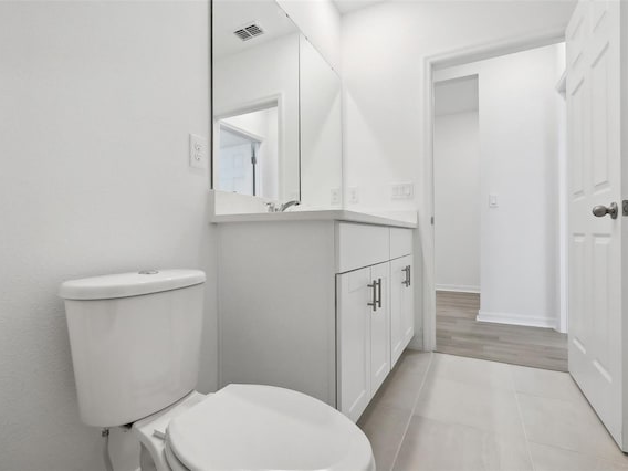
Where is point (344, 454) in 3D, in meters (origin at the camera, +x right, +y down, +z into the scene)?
(0.05, 0.40, 0.61)

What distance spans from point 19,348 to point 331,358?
81cm

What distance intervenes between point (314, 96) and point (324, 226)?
138 centimetres

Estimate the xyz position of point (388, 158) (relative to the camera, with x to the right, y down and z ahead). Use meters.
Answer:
(0.52, -0.54, 2.33)

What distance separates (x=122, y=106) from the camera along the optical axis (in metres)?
1.00

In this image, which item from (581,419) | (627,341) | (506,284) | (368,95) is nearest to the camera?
(627,341)

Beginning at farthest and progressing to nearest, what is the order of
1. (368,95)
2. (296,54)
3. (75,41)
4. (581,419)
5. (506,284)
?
(506,284)
(368,95)
(296,54)
(581,419)
(75,41)

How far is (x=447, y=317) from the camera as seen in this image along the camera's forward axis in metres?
3.05

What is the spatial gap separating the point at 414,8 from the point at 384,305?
204 cm

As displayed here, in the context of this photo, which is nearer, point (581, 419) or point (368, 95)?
point (581, 419)

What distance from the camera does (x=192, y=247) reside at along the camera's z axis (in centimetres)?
124

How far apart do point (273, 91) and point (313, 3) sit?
846mm

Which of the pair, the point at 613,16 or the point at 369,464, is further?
the point at 613,16

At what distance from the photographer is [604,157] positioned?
1.34m

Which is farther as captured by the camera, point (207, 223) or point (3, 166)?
point (207, 223)

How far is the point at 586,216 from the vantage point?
1516 mm

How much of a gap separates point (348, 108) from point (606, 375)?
2097 mm

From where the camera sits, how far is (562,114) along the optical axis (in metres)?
2.57

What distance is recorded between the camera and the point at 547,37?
195cm

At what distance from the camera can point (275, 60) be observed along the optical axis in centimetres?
176

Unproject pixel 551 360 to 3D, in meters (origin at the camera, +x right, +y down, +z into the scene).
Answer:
(1.42, 0.75, 2.00)

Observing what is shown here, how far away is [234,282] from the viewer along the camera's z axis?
4.19 feet

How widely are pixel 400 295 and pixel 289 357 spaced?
88 centimetres
